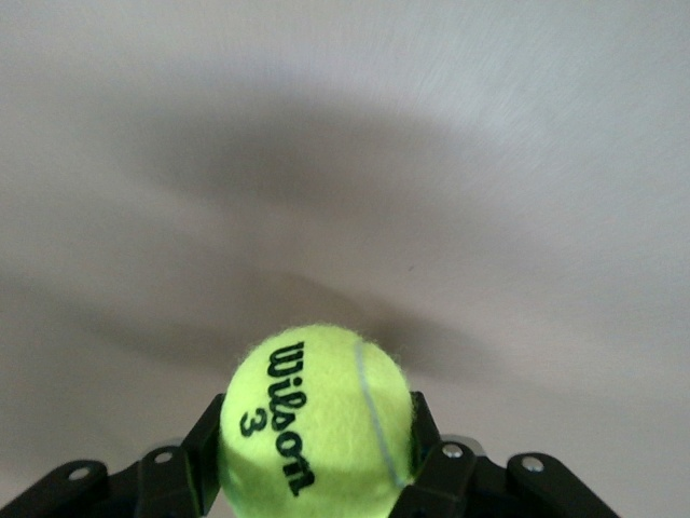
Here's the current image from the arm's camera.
How far away from the viewer does the held ball seen at (315,422) sit?
The held ball seen at (315,422) sits about 108 millimetres away.
From the viewpoint of this shot, is the point at (339,39) under 90 millimetres away?
no
Less than 100 millimetres from the camera: is that where the point at (127,257) is?
no
